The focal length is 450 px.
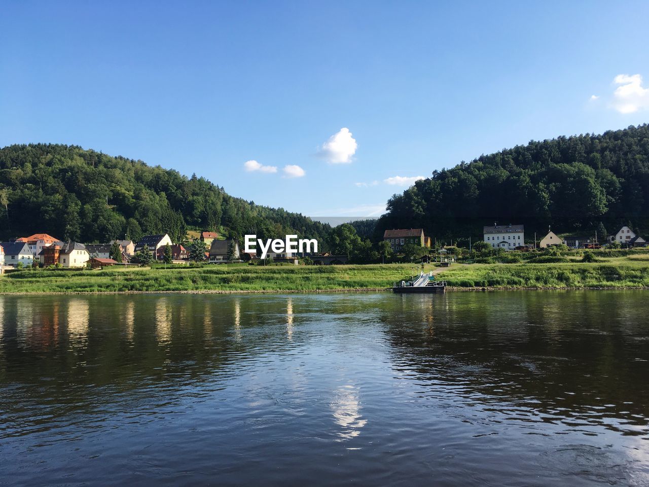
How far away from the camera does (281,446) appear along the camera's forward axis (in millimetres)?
12266

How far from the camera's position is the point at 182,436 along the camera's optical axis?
1307 cm

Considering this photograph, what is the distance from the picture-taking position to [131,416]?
1489 cm

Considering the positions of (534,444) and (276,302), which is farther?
(276,302)

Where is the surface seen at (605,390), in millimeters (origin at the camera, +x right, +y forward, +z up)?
(10536, 17031, -5511)

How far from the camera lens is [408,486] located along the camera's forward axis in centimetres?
995

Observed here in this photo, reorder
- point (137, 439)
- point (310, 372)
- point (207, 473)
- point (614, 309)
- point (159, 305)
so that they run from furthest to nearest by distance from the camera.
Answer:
point (159, 305) → point (614, 309) → point (310, 372) → point (137, 439) → point (207, 473)

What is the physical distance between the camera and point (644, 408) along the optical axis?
49.0ft

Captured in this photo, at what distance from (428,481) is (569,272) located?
76.6 m

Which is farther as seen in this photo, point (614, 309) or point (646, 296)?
point (646, 296)

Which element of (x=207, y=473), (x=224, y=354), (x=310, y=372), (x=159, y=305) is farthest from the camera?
(x=159, y=305)

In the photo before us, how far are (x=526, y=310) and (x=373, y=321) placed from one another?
631 inches

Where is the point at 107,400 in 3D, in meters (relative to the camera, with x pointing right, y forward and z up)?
(-8.03, 16.80, -5.81)

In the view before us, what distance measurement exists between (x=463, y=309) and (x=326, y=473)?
3779 cm

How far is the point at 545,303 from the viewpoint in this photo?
164ft

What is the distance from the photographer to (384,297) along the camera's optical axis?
63.6 m

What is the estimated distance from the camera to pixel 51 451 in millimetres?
12219

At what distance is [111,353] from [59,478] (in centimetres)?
1642

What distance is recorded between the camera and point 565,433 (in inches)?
506

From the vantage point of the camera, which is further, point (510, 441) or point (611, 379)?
point (611, 379)

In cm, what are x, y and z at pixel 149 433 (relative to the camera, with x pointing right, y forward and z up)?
(-517, 1340, -561)

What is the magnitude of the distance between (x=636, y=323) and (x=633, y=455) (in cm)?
2701

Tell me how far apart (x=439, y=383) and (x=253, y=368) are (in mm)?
8741
